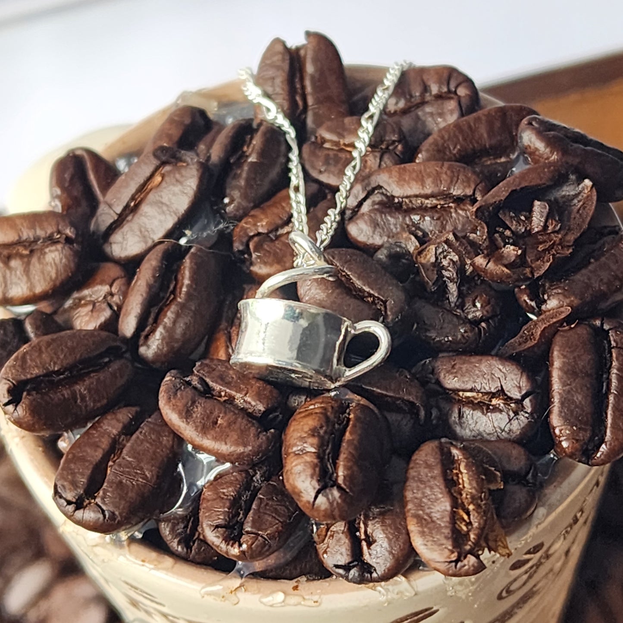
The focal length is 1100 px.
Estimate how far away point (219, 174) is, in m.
0.119
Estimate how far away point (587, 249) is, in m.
0.111
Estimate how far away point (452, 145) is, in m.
0.116
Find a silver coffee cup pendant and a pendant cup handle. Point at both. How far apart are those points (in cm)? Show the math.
Silver coffee cup pendant: at (301, 336), depth ≈ 10.4 cm
Pendant cup handle: at (373, 358), depth ≈ 10.4 cm
Gap across the image ≈ 0.7 cm
Depth gap = 10.4 - 10.4 = 0.0 cm
Total distance = sqrt(gap across the image^2 + depth gap^2) = sqrt(0.7^2 + 0.0^2) = 0.7 cm
